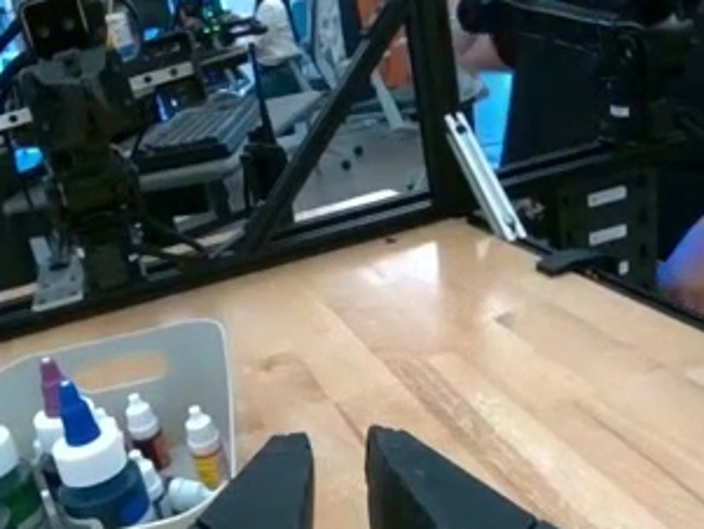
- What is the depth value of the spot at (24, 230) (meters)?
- 1.079 m or so.
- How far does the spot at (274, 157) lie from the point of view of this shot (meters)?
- I'd estimate 0.873 m.
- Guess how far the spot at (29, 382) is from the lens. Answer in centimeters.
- 43.1 cm, roughly.
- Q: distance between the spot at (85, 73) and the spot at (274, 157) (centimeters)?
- It's about 37.4 cm.
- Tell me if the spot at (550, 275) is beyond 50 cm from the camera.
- yep
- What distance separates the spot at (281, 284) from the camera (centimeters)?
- 72.1 cm, roughly.
